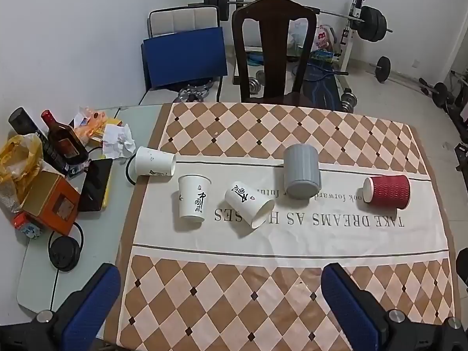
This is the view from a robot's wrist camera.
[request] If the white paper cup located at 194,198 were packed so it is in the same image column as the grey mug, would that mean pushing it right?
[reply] yes
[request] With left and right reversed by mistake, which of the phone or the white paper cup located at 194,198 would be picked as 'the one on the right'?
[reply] the phone
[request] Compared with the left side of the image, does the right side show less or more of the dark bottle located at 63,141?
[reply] less
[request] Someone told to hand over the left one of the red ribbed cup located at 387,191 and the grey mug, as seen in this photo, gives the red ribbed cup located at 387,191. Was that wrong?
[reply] yes
